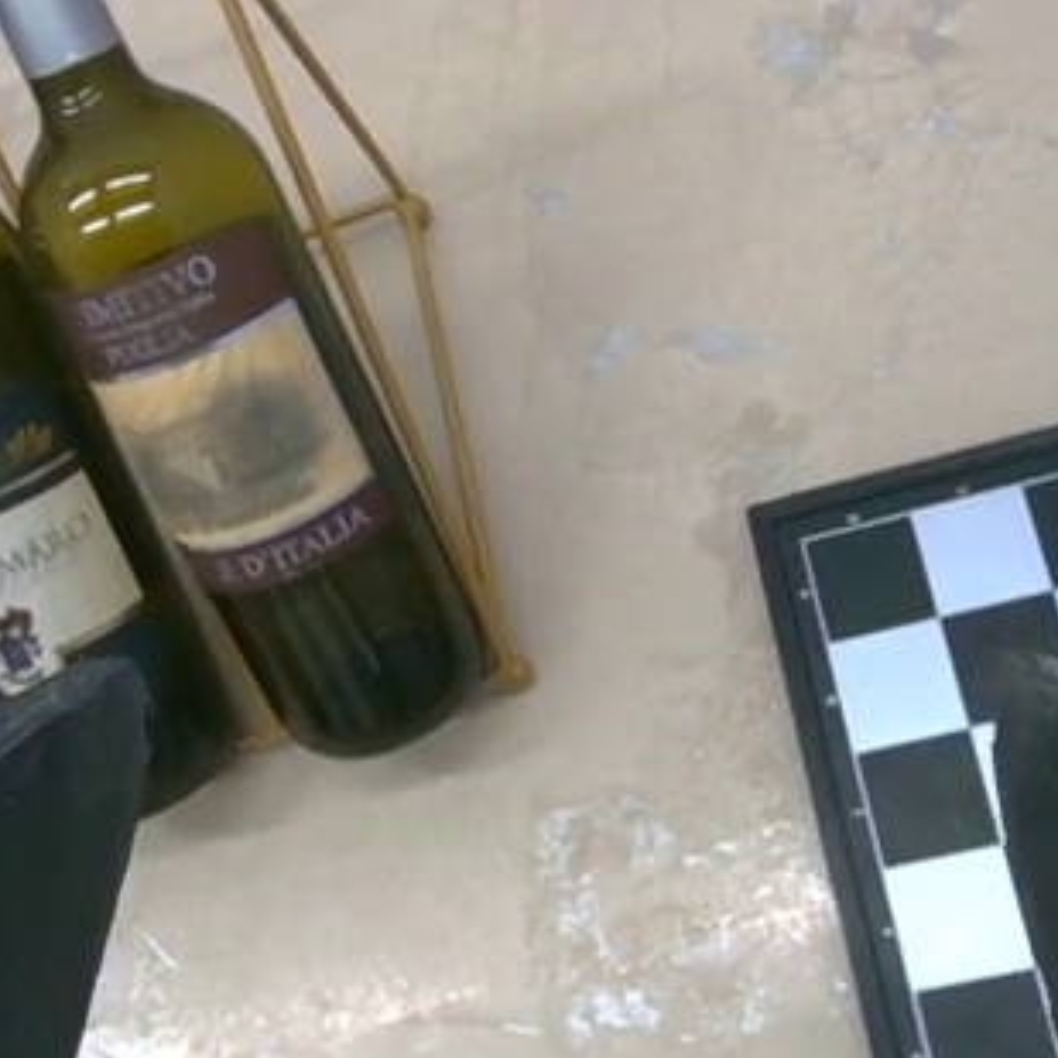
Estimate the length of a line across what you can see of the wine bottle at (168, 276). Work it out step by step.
Actual size ≈ 6.9 cm
Edges: (64, 325), (291, 220)
Size in the image = √((291 - 64)² + (325 - 220)²) = 250 px
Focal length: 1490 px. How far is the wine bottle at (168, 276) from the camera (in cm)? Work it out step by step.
Distance from the camera = focal length · actual size / size in the image = 1490 · 6.9 / 250 = 41.1 cm
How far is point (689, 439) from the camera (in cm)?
52.8
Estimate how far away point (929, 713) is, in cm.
45.5
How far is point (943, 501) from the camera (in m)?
0.475
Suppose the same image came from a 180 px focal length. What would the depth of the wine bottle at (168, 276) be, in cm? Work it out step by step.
Distance from the camera = focal length · actual size / size in the image = 180 · 6.9 / 250 = 5.0 cm
